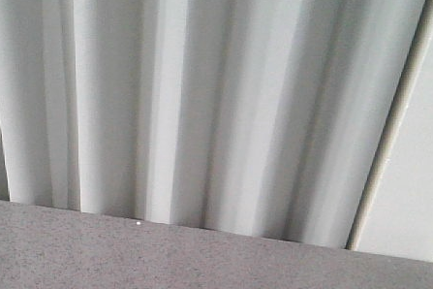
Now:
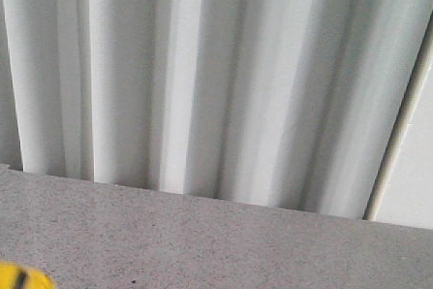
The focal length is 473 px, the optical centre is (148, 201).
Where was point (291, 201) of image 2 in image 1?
[275, 232]
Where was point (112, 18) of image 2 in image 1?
[98, 56]
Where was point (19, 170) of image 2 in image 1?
[6, 200]
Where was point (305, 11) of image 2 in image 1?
[285, 51]
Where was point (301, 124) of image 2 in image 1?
[283, 158]
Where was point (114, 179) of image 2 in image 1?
[101, 210]
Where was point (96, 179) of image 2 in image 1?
[82, 210]
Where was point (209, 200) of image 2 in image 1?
[195, 230]
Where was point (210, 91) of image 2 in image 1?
[194, 126]
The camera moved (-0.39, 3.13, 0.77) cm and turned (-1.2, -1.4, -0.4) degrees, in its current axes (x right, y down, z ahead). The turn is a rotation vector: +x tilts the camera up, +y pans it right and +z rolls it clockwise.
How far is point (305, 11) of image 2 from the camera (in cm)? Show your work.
Match in image 1: (285, 51)
Lens distortion: small
Without the rotation = (285, 51) rotated by (1.2, 1.4, 0.4) degrees = (300, 40)
Shift in y = 40 − 11 = 29 px
Pixels from centre = 40 − 201 = -161 px
Depth = (focal length × move down − pixels from centre × move ahead) / shift = (473 × 3.13 − (-161) × 0.77) / 29 = (1480.49 − (-123.97)) / 29 = 1604.46 / 29 = 55.3 cm
